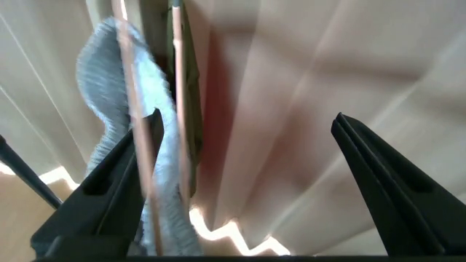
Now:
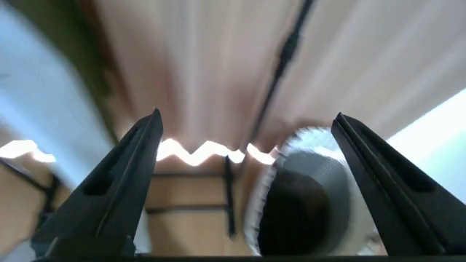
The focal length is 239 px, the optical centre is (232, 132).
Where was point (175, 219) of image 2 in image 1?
out of view
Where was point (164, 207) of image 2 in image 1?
out of view
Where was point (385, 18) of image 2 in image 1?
out of view
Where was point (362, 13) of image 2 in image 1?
out of view
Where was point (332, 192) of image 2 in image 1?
out of view
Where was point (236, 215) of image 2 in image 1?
out of view
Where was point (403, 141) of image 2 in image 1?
out of view
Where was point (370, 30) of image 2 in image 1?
out of view
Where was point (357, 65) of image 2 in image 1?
out of view
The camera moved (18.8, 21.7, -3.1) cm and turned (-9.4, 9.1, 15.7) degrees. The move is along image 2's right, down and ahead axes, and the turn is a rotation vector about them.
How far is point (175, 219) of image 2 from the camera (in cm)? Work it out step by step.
Same point in image 1: out of view, so can't triangulate
Depth by eye ≈ 100.1 cm
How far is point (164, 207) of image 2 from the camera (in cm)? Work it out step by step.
Same point in image 1: out of view, so can't triangulate
Depth by eye ≈ 101.5 cm
